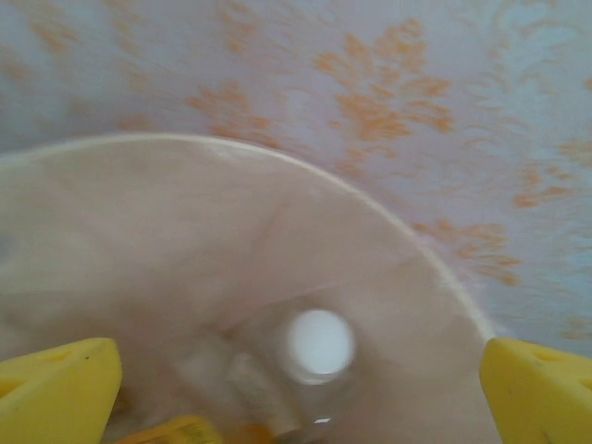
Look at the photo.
How far do you reckon the point at <325, 84> is from the white-capped bottle at <319, 345> in cm? Tell me briefly. Answer: Roughly 13.6 cm.
Which is the closer of the two, the white-capped bottle at <319, 345> or the point at <496, 120>? Answer in a sentence. Answer: Pretty sure it's the point at <496, 120>.
how far is it the point at <467, 81> to the point at <314, 363>
I need it in cm. Answer in a sentence. Answer: It's about 15.3 cm.
When you look at this picture and think about how far things are from the camera, which would you say is nearer, the point at <467, 81> or the point at <189, 67>? Answer in a sentence. Answer: The point at <467, 81> sits closer.
The point at <564, 85> is how far from the point at <203, 238> in cm? Answer in a sentence. Answer: The distance is about 19.1 cm.
How far is the point at <189, 67> located from the point at <496, 120> in cm? Tell me briefly. Answer: Estimated: 14.7 cm.
